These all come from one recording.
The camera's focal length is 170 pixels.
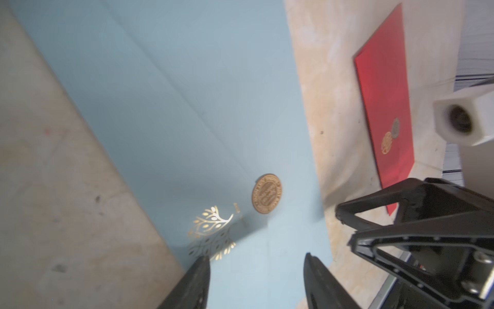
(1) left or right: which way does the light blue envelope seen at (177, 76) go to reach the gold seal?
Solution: Right
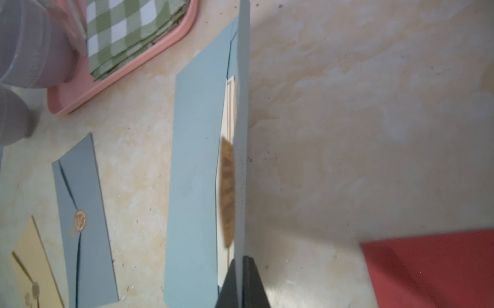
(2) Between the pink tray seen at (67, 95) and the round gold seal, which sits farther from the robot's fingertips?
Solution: The pink tray
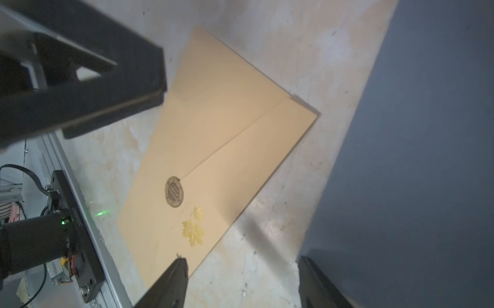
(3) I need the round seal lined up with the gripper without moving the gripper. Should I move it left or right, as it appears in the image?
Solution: Right
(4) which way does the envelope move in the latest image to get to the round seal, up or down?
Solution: Down
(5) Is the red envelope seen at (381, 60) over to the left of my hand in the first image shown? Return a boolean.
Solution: False
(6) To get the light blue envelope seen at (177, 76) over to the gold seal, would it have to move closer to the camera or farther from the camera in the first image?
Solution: Farther
